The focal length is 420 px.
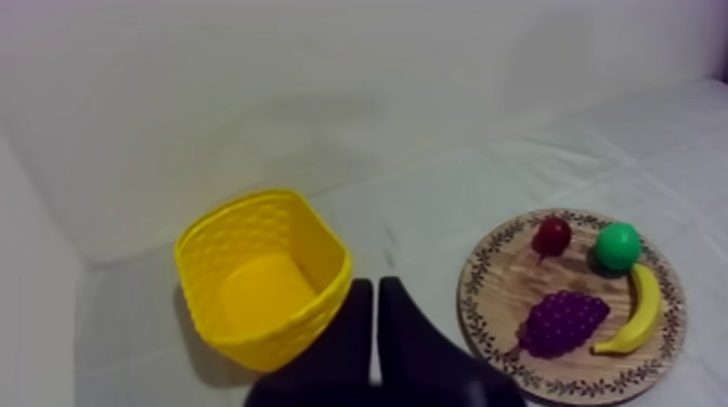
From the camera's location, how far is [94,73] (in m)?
0.507

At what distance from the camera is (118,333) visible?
550 millimetres

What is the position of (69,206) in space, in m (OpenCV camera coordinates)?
(-0.509, -0.001, 0.595)

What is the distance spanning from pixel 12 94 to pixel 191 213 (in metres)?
0.382

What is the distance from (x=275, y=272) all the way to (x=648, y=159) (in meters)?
0.741

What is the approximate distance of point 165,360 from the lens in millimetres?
509

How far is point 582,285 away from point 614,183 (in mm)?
264

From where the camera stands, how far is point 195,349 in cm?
52.2

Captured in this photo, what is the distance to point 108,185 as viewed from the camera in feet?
1.987

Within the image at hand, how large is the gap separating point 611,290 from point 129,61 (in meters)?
0.764

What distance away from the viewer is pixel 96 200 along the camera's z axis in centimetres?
61.1

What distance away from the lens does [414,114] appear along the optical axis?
732 mm

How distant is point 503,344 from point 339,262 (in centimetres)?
22.2

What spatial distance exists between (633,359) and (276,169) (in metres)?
0.612

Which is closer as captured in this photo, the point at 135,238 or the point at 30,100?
the point at 30,100

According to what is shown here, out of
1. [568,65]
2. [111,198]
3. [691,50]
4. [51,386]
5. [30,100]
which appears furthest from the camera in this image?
[691,50]

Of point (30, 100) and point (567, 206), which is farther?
point (567, 206)

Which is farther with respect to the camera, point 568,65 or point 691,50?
point 691,50

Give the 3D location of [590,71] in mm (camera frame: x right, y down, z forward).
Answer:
(514, -305, 813)

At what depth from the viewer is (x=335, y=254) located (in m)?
0.506

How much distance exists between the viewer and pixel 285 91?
24.94 inches

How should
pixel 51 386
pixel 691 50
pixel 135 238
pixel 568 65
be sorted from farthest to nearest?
pixel 691 50 → pixel 568 65 → pixel 135 238 → pixel 51 386

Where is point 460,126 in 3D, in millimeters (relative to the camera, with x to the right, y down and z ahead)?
(185, -154, 776)
